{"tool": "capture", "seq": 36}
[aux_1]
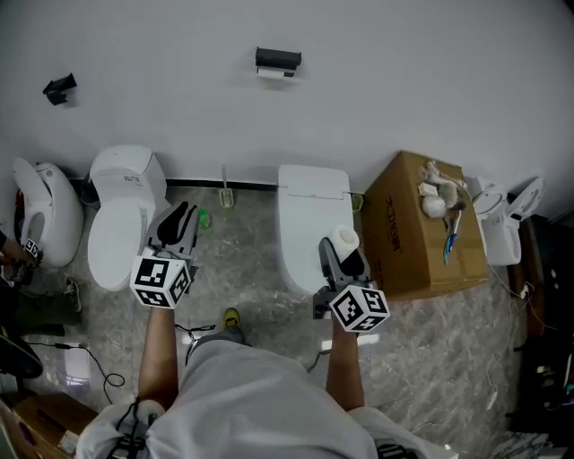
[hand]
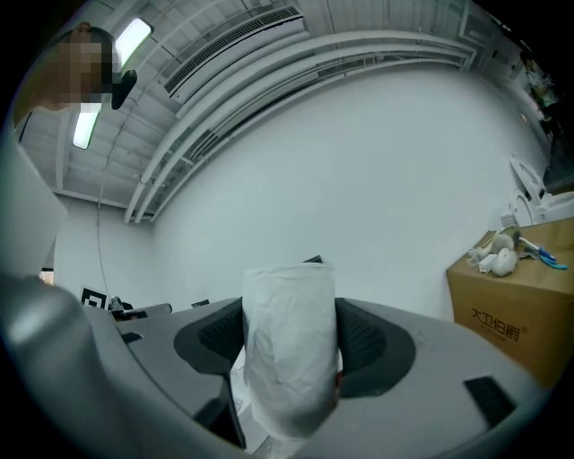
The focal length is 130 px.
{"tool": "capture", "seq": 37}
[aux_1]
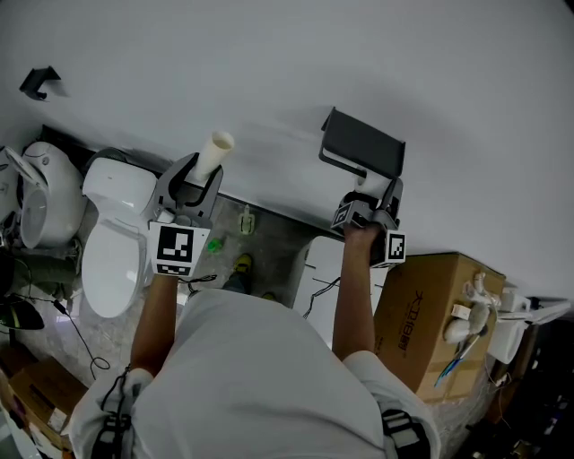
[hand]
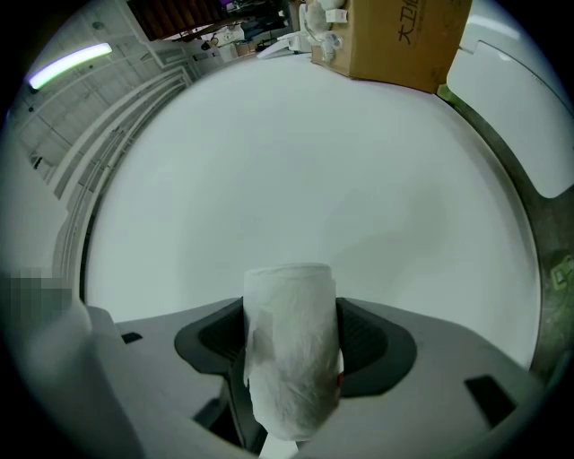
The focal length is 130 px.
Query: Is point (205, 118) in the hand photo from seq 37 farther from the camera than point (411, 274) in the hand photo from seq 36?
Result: no
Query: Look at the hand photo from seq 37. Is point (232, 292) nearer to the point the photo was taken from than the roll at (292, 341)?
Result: no
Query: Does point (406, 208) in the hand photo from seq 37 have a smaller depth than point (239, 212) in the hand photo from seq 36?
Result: yes
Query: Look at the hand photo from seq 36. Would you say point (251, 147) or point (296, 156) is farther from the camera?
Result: point (251, 147)
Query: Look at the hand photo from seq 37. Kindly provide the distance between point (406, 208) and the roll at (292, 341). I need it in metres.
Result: 0.240
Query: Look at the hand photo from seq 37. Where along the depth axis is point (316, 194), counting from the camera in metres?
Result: 0.205
